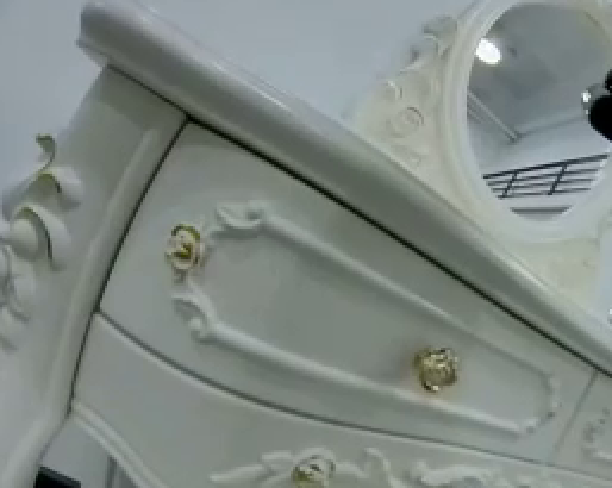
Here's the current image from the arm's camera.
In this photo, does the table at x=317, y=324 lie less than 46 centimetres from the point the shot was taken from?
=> Yes.
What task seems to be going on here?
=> It isn't clear, but the camera is facing a closed drawer, so someone may be about to open it.
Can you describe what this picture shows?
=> It shows a tilted view of an ornate white dresser or vanity with carved floral trim, gold and white flower-shaped knobs, and an oval mirror standing above it.
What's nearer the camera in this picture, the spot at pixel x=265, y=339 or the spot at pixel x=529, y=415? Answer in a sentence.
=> In the depth comparison of the spot at pixel x=265, y=339 and the spot at pixel x=529, y=415, the closer one is the spot at pixel x=265, y=339.
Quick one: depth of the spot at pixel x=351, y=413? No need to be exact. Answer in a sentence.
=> The spot at pixel x=351, y=413 lies at roughly 21 centimetres from the camera.
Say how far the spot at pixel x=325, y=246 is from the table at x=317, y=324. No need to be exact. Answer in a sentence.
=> Between the spot at pixel x=325, y=246 and the table at x=317, y=324, the distance is 4 centimetres.
